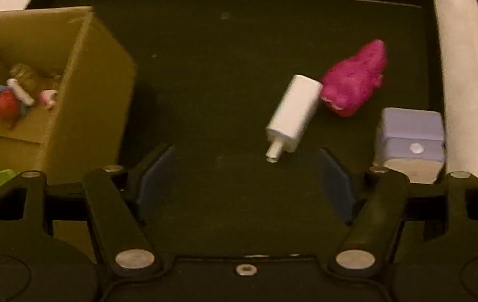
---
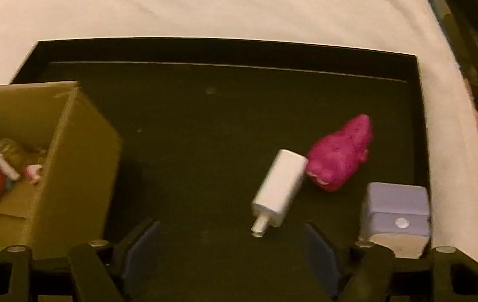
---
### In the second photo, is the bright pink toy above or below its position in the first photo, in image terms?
Below

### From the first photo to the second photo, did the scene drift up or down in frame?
Down

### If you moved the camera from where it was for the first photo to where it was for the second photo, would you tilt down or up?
Up

